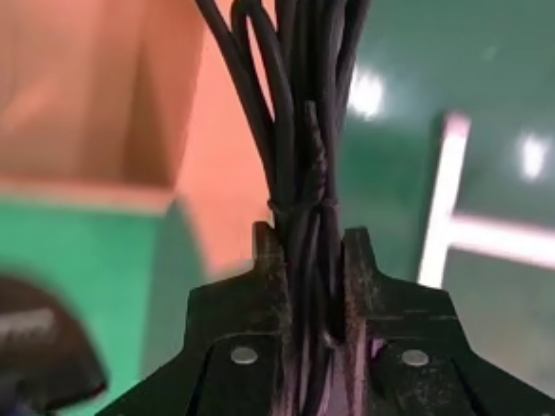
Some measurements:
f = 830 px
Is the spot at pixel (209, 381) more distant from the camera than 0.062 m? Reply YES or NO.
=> YES
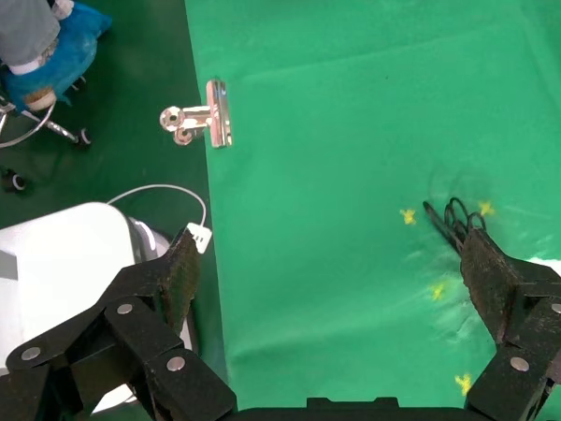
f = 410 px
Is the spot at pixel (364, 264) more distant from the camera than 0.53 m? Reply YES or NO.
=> NO
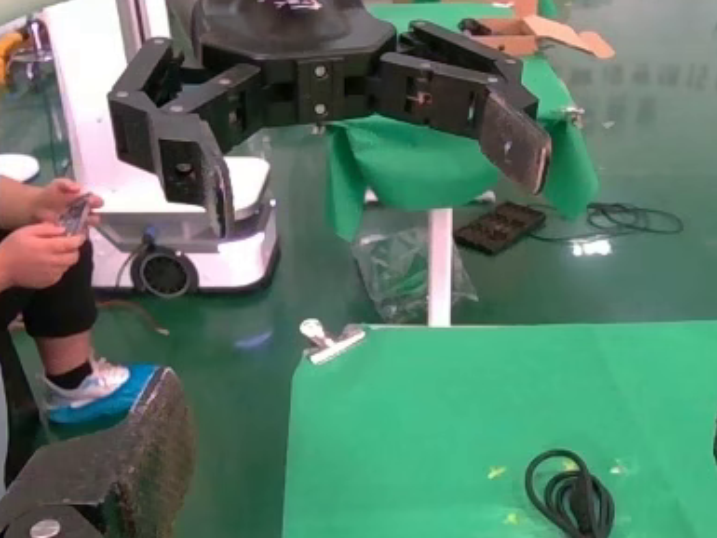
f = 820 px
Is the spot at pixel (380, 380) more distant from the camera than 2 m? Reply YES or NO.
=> NO
